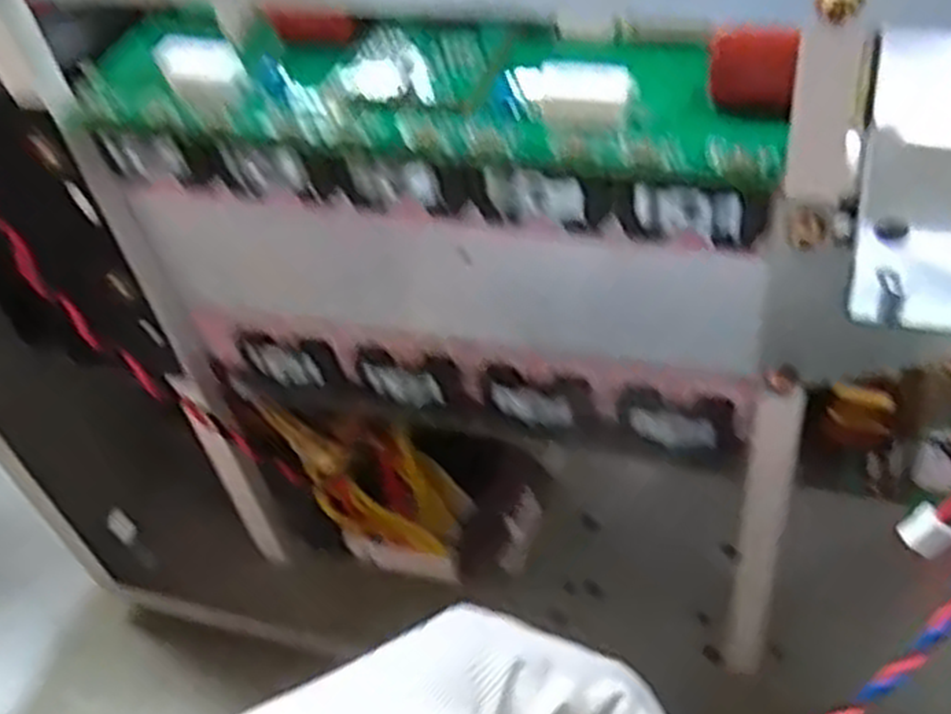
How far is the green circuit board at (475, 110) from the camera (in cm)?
26.3
